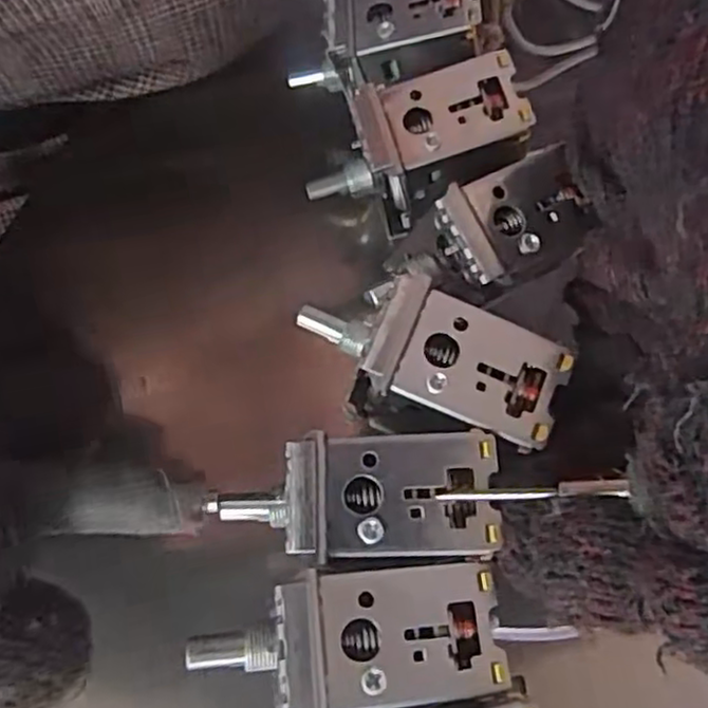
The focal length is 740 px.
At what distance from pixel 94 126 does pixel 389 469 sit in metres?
0.183

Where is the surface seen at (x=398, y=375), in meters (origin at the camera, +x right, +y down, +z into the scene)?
(0.008, 0.004, 0.138)

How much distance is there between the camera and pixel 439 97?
6.64 inches

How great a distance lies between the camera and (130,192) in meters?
0.263

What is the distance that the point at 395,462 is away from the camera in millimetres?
135

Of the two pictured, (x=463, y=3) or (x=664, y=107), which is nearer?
(x=664, y=107)

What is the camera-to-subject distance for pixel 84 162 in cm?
25.6

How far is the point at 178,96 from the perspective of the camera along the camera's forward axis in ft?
0.850

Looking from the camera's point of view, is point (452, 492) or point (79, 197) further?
point (79, 197)

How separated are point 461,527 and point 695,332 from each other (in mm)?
51

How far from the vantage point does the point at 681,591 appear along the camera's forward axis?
0.322 feet

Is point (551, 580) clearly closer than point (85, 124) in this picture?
Yes

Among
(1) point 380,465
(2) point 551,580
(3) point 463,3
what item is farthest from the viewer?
(3) point 463,3

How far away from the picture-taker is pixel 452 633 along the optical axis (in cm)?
12.6

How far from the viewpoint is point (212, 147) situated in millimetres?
266

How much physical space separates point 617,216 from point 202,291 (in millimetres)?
167

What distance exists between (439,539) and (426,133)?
90mm

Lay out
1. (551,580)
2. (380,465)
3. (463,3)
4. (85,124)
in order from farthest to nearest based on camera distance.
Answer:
1. (85,124)
2. (463,3)
3. (380,465)
4. (551,580)

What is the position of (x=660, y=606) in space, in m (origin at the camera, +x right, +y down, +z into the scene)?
(0.042, 0.034, 0.100)

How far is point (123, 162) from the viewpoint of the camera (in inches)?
10.24

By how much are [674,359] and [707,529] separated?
0.028 m

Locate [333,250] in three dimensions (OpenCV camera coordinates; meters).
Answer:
(-0.008, -0.038, 0.272)
